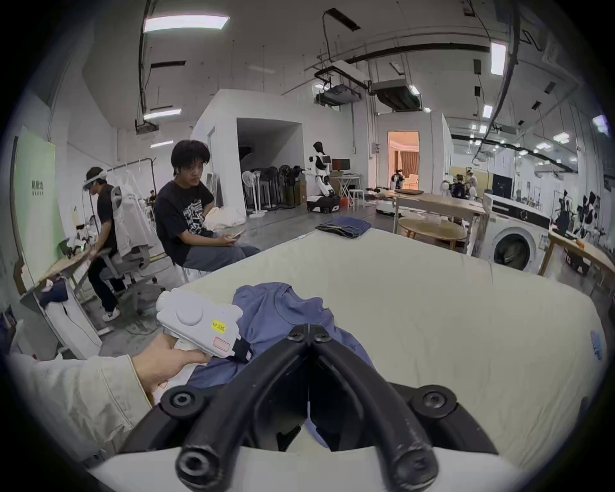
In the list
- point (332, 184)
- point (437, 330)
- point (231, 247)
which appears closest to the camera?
point (437, 330)

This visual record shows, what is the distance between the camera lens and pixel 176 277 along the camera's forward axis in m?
1.810

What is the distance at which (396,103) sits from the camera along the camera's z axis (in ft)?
13.177

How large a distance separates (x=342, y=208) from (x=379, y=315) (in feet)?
13.362

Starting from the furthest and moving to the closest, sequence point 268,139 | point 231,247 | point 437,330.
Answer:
point 268,139 > point 231,247 > point 437,330

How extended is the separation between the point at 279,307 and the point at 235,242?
2.247ft

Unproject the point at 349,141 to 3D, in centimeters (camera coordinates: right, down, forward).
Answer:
(149.0, -372.2, 570.9)

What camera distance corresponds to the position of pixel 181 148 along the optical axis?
77.7 cm

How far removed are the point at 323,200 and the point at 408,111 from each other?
15.725ft

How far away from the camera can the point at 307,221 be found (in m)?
3.480

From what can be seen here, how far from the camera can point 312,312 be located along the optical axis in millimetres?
465

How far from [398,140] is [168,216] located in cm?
706.0

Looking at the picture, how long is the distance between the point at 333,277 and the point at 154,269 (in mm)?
2630

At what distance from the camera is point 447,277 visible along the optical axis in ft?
1.909

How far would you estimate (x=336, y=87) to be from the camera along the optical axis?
3974mm

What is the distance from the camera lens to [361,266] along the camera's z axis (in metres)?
0.702

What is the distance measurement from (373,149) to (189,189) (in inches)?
245.59

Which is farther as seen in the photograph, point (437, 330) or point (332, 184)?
point (332, 184)

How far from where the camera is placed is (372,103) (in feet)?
15.866

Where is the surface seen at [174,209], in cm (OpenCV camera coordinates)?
(-80.8, -22.5, 89.9)

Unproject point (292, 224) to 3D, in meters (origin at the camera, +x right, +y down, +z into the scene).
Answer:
(-0.272, -0.392, 3.302)

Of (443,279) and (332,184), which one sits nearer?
(443,279)

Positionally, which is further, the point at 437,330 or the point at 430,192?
the point at 430,192
